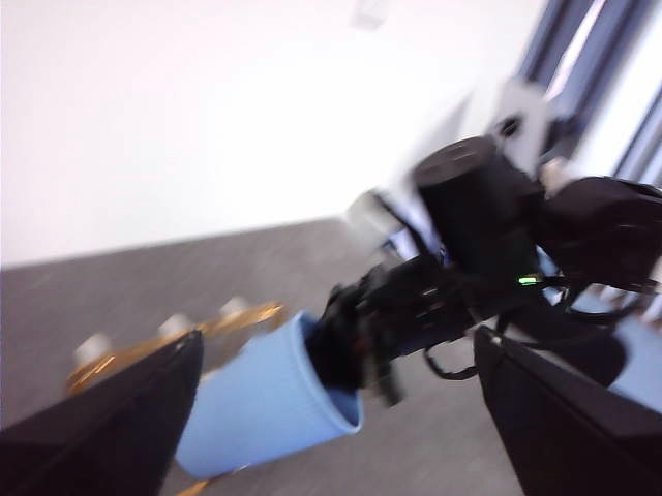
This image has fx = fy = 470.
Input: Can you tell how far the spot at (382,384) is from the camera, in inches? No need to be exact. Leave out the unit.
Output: 13
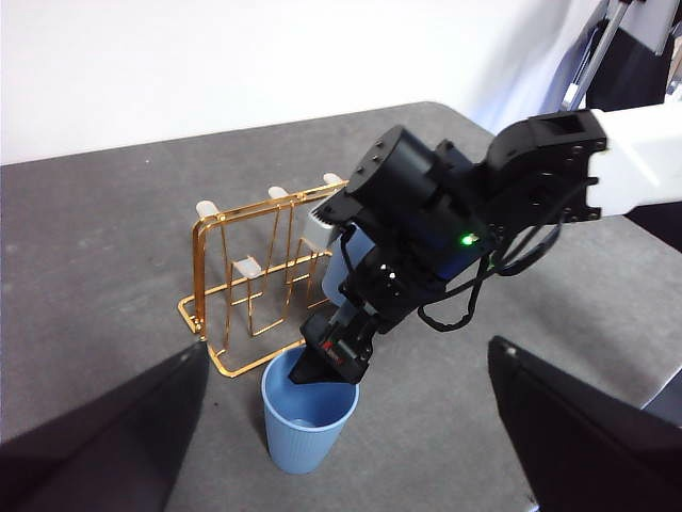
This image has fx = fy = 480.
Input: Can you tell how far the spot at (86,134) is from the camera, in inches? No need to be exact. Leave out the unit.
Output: 30
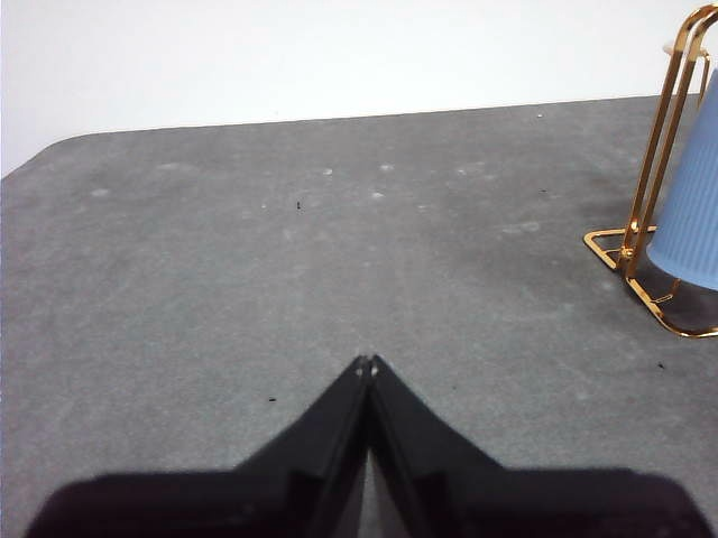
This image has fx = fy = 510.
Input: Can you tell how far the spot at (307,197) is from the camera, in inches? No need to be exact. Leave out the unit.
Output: 20
